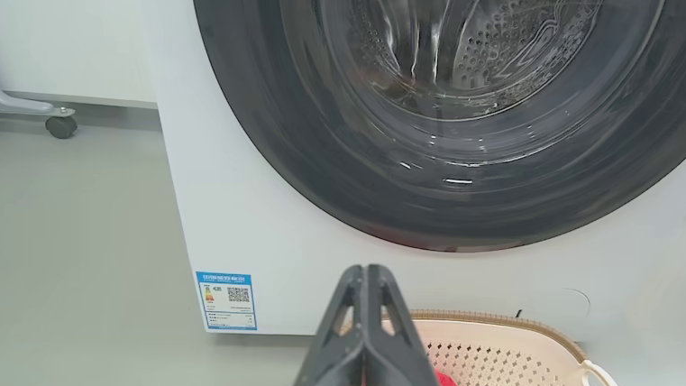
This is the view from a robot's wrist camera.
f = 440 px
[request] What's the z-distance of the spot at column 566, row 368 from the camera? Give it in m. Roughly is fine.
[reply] 0.48 m
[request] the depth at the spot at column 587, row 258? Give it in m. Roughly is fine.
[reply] 0.53 m
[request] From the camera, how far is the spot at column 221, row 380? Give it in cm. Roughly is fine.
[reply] 58 cm
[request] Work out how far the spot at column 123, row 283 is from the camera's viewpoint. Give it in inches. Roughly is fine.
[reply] 29 in
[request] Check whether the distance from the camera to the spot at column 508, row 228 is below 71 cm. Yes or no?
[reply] yes
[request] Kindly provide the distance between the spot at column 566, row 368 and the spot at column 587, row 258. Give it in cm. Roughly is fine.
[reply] 14 cm
